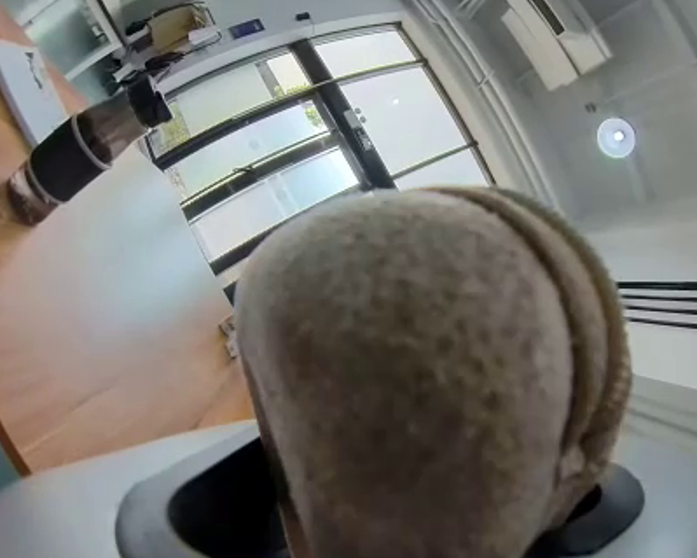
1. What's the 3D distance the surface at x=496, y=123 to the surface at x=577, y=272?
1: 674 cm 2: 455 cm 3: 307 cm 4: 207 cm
2
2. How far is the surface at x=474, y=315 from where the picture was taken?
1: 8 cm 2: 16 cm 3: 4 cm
1
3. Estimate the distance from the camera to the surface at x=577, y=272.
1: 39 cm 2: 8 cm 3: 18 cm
2
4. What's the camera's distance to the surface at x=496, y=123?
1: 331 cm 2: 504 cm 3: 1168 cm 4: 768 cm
1
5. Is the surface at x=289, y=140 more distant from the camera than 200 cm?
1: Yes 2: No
1
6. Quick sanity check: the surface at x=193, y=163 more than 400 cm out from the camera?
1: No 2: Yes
1
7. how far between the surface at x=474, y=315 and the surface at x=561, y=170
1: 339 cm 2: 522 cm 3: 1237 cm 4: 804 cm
2
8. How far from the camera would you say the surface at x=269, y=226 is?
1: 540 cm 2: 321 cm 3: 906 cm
2
